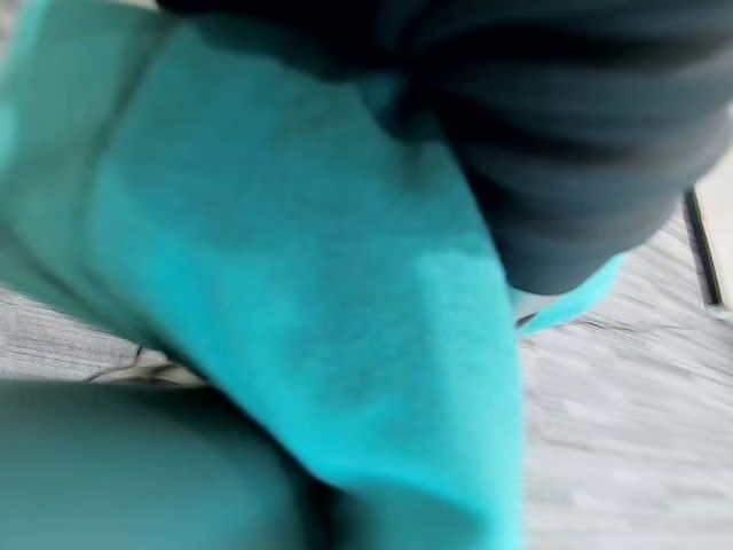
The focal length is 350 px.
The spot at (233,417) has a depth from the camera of 7.7 centimetres.
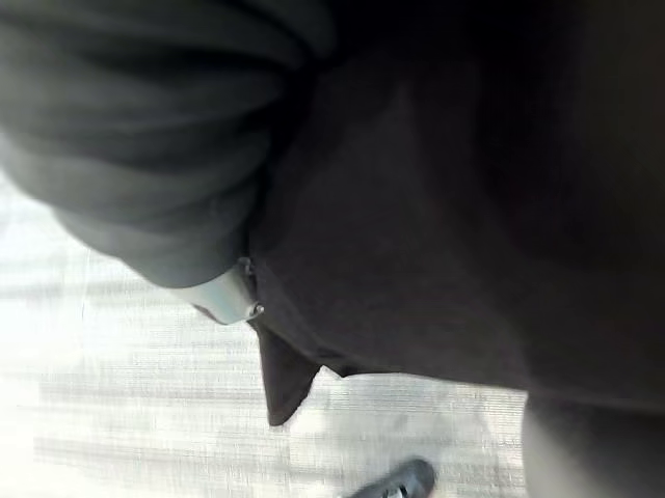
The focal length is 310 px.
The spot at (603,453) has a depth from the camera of 11.2 centimetres.
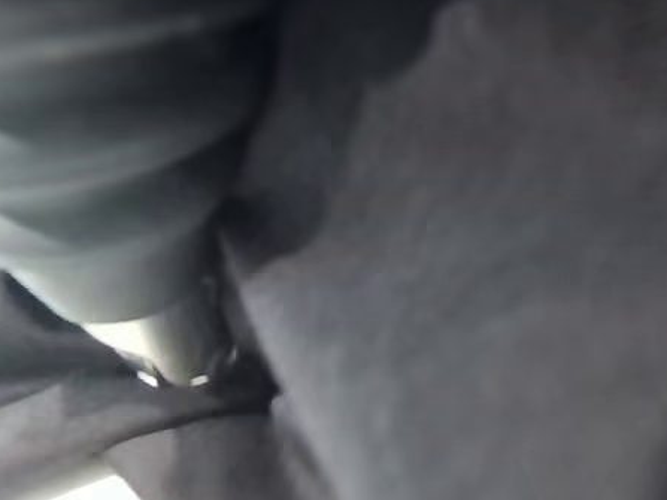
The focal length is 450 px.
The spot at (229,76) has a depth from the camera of 6.4 centimetres.
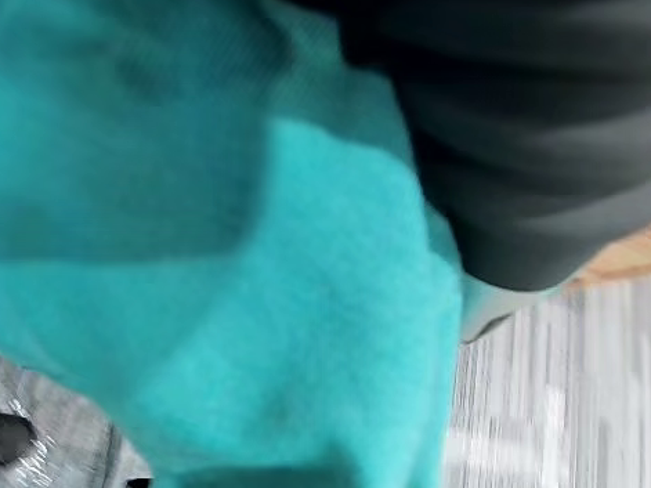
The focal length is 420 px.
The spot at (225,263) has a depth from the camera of 6.3 centimetres.
